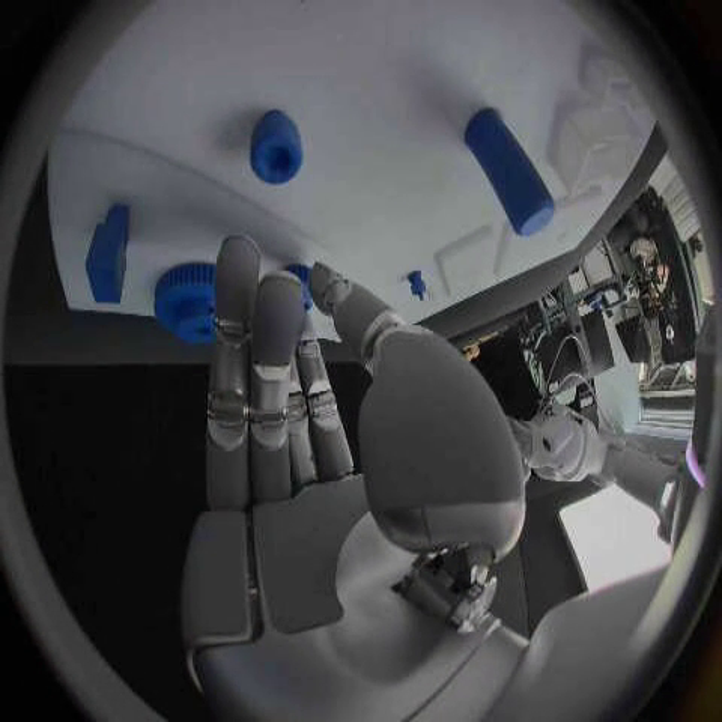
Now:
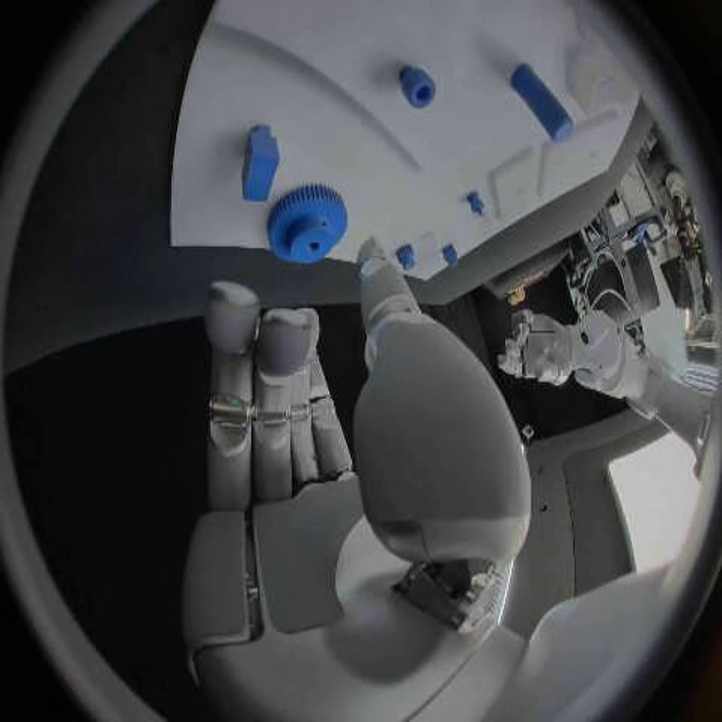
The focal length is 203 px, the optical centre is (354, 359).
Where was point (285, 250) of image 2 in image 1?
[173, 329]
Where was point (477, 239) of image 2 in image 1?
[420, 316]
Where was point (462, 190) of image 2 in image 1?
[401, 270]
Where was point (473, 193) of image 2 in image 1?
[414, 273]
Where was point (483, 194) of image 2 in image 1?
[427, 275]
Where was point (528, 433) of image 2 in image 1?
hidden
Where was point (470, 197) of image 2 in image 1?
[410, 277]
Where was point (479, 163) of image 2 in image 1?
[421, 242]
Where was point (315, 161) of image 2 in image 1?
[196, 237]
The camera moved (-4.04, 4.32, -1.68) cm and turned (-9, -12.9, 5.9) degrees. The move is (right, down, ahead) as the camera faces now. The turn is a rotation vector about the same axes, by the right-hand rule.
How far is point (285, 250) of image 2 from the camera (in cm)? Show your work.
Match in image 1: (173, 329)
Lens distortion: too large to triangulate
Estimated depth ≈ 14.0 cm
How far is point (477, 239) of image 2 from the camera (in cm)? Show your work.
Match in image 1: (420, 316)
Lens distortion: too large to triangulate
Estimated depth ≈ 27.0 cm
